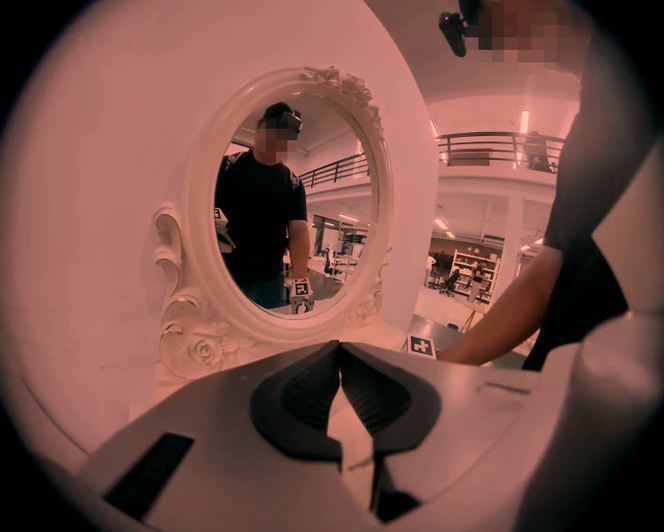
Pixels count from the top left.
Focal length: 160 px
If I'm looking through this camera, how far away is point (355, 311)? 51.2 cm
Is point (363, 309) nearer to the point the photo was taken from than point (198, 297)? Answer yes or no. No
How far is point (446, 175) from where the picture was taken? 221.7 cm
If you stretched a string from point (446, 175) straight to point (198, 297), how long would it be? 342.9 cm
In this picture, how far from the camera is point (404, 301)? 87.9 cm
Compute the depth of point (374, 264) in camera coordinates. 52.3 cm
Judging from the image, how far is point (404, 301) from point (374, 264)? 50.5 cm
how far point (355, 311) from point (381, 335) 16.3 cm
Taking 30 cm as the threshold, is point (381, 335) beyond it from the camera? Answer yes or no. Yes
